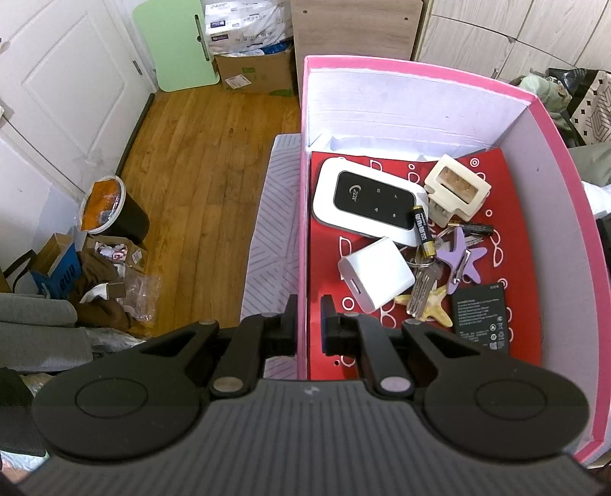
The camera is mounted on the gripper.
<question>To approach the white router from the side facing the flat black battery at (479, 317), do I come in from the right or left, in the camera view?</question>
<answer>right</answer>
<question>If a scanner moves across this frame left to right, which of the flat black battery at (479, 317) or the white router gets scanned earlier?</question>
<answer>the white router</answer>
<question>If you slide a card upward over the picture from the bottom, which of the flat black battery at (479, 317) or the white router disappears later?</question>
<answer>the white router</answer>
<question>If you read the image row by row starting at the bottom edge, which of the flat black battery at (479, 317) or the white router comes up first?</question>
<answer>the flat black battery</answer>
